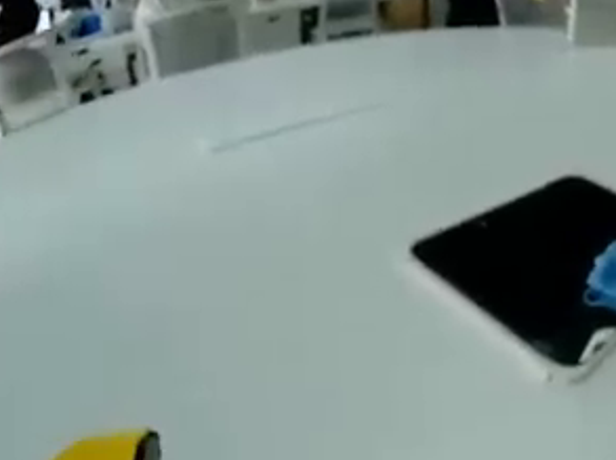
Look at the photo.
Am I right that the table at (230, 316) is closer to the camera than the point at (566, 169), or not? yes
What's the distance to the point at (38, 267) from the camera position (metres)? 0.407 m
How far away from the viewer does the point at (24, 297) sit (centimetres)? 36.7 cm
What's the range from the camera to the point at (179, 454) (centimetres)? 22.2 cm
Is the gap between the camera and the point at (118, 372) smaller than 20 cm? no
